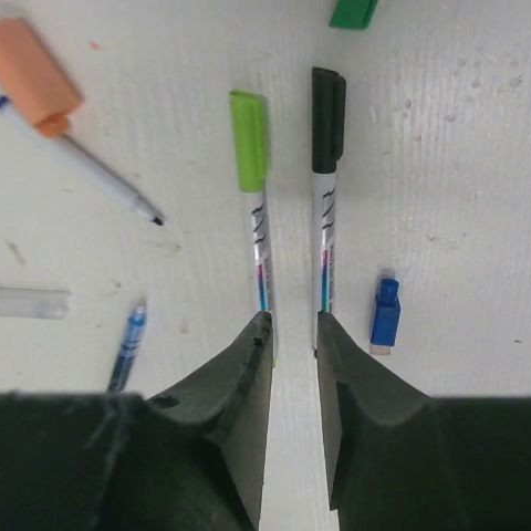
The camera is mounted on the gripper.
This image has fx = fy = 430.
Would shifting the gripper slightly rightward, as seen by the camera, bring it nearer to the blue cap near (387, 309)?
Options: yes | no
yes
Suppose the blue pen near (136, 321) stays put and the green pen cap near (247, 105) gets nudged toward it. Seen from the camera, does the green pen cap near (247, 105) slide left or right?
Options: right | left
left
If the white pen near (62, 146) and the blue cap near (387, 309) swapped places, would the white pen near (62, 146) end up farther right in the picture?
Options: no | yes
yes
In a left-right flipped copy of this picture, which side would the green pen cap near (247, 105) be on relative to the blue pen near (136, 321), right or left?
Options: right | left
left
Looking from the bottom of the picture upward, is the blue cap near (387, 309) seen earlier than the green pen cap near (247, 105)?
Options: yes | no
yes
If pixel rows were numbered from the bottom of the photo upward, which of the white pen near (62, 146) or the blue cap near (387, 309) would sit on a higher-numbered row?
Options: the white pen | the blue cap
the white pen
